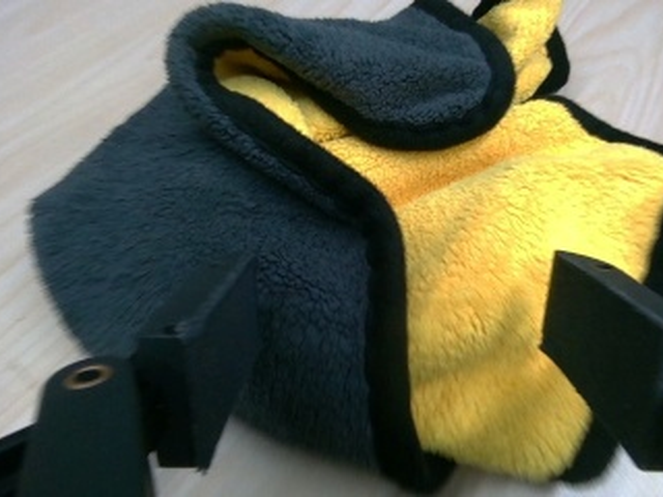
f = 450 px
depth of the crumpled fleece cloth at pixel (338, 239) - 12 cm.
the spot at (630, 367) distance from viewpoint - 7 cm.
greater camera distance (the spot at (243, 326), the spot at (112, 336)) - The spot at (112, 336).
estimated depth of the spot at (241, 373) - 9 cm.
depth reading for the spot at (216, 365) - 8 cm.
